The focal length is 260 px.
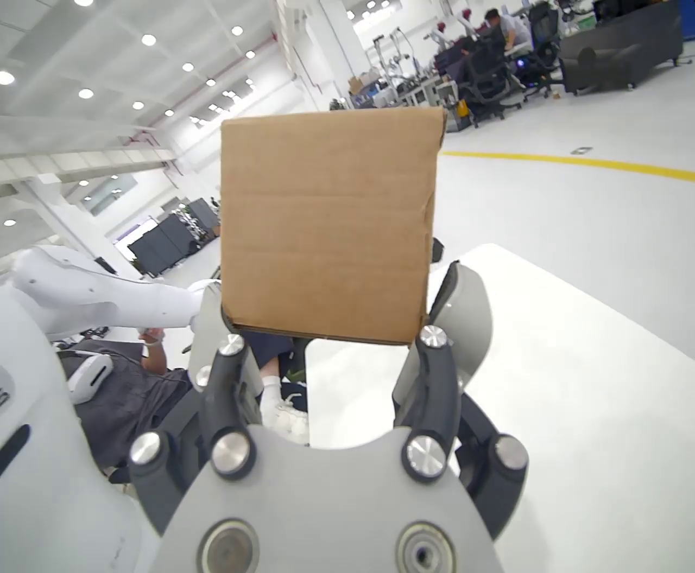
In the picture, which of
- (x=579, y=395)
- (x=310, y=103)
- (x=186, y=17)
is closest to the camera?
(x=579, y=395)

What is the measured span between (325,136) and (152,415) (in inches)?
38.40

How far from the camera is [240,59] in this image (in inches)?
258.42

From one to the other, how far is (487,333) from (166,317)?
0.56 m

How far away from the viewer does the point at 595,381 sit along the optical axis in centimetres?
34.1

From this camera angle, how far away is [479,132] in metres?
3.31

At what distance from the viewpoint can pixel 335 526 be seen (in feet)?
0.15

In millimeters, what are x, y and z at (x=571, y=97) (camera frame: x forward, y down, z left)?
(2733, -2093, -2766)

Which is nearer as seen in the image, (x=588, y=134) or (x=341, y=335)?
(x=341, y=335)

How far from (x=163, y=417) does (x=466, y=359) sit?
3.108 ft

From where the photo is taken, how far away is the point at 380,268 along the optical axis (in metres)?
0.09

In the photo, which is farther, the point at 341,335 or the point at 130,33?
the point at 130,33

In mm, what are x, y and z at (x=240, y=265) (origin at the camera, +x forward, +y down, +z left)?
(100, -3, 38)

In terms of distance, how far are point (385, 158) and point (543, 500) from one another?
44.2cm

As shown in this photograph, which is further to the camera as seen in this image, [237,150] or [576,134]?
[576,134]

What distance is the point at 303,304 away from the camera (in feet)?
0.32

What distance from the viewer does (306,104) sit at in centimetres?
694.5

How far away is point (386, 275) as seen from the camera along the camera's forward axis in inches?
3.60

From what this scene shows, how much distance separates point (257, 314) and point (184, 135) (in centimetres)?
864.7

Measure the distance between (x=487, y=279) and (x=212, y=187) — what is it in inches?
297.00

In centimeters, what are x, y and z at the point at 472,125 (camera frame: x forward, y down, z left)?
(359.3, -216.6, -193.8)

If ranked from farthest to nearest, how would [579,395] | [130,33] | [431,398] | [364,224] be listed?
[130,33], [579,395], [364,224], [431,398]

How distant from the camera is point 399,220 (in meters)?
0.09
